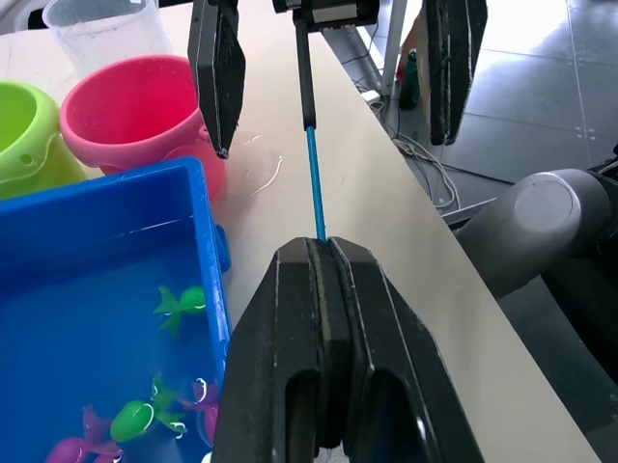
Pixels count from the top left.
[request] How far from the camera would you say pixel 182,352 is in inches?
[reply] 9.3 in
[request] What's the camera's distance to pixel 465,234 in inches?
[reply] 18.5 in
[request] Estimate, in the real 3D scene, the distance from pixel 210,116 to pixel 353,121. Use inches.
[reply] 11.3 in
[request] Pixel 353,121 — depth in inches?
[reply] 15.5 in
[request] Going by depth from the camera, is pixel 291,300 the nearer one relative to pixel 202,86? True or false?
[reply] True
